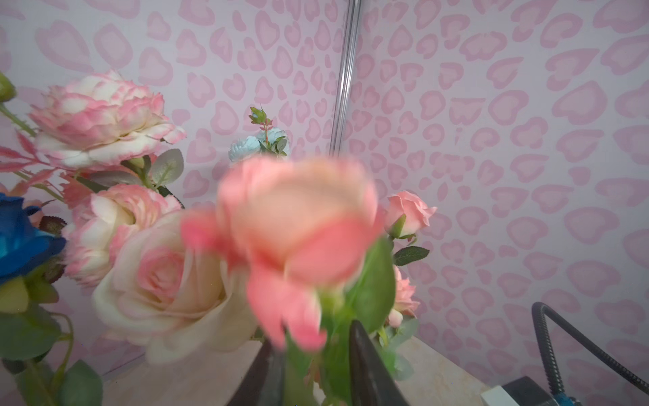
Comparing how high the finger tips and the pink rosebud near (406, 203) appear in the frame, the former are lower.
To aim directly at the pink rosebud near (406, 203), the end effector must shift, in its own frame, down.
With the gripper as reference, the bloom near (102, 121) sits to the left.
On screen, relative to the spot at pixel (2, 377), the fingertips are higher.
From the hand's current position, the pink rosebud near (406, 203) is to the right.
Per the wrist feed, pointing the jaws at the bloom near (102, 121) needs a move up.
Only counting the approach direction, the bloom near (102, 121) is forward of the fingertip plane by 2.6 inches.
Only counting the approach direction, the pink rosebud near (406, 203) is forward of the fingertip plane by 7.6 inches.
